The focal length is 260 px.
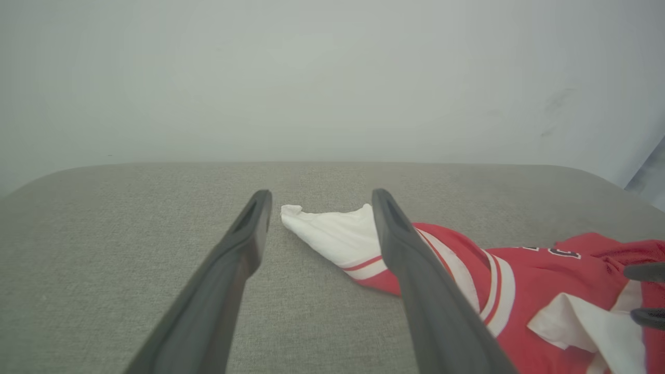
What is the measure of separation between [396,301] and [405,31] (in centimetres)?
52.0

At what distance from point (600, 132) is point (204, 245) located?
109.1 cm

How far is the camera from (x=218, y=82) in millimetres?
524

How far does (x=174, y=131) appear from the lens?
1.849ft

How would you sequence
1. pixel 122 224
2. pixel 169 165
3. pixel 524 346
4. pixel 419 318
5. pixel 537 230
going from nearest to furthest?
1. pixel 419 318
2. pixel 524 346
3. pixel 122 224
4. pixel 537 230
5. pixel 169 165

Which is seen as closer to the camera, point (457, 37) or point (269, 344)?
point (269, 344)

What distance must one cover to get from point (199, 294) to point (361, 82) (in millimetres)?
569

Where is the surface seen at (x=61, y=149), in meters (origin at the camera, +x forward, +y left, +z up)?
(0.547, 0.608, 0.068)

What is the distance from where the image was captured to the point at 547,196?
41.0 centimetres

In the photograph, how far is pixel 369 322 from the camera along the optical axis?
0.21 meters

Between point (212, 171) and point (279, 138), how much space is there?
0.22 meters

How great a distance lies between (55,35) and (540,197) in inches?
35.68

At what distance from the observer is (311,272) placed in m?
0.25

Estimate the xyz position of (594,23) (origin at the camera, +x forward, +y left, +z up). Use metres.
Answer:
(0.563, -0.634, 0.375)

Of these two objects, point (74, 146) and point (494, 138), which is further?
point (494, 138)

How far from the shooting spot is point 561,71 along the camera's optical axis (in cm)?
61.7

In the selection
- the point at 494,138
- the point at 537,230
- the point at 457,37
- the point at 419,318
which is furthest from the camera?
the point at 494,138

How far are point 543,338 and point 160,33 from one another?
2.241 ft

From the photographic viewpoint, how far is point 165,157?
589 millimetres

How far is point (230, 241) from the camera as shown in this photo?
0.244 ft

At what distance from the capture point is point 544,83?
24.75 inches

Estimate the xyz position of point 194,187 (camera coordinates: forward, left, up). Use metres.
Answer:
(0.361, 0.194, -0.011)
